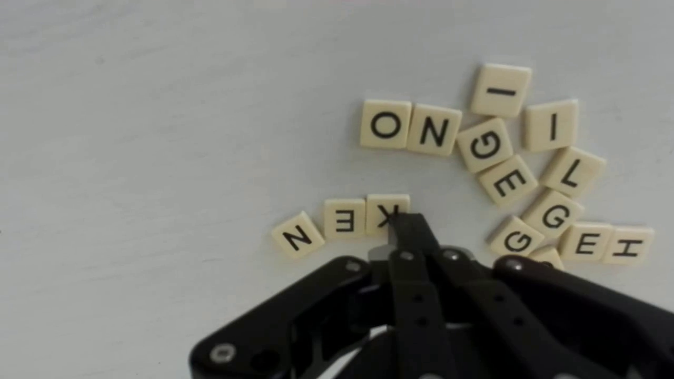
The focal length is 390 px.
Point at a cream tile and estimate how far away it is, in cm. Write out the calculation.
Pixel: (436, 121)
Endpoints: (409, 126), (456, 134)
Apparent span = sqrt((456 - 409)^2 + (134 - 126)^2) = 48 px
Actual span ≈ 1.9 cm
Depth = focal length * actual span / apparent span = 390 * 1.9 / 48 = 15.4 cm
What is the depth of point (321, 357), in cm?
11.0
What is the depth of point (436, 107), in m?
0.151
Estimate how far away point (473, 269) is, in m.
0.120
